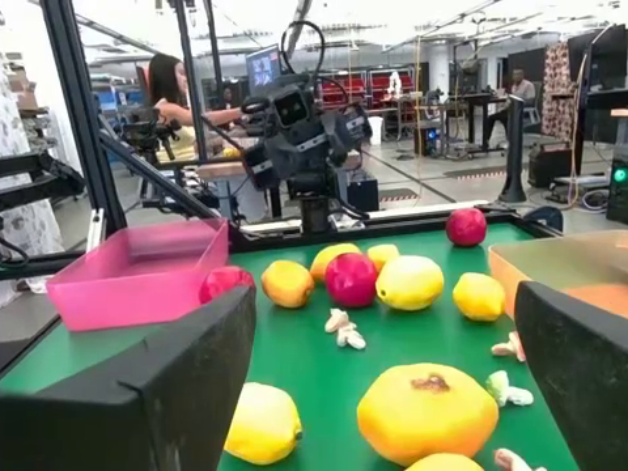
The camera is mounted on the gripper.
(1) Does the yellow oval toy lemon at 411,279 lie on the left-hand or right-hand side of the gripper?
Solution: right
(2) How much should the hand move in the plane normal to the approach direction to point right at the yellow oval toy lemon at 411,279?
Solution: right 2.9 in, then down 6.5 in
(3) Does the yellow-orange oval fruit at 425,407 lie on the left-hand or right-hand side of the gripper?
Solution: right
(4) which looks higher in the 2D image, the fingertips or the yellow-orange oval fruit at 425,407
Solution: the fingertips
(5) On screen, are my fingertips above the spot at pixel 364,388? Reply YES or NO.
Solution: YES
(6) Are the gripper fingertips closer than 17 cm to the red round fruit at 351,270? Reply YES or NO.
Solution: NO
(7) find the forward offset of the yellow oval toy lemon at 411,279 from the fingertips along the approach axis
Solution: about 13.6 in
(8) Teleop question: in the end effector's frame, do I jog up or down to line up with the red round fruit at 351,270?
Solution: down
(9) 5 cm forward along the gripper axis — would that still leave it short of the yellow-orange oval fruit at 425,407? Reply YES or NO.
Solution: YES
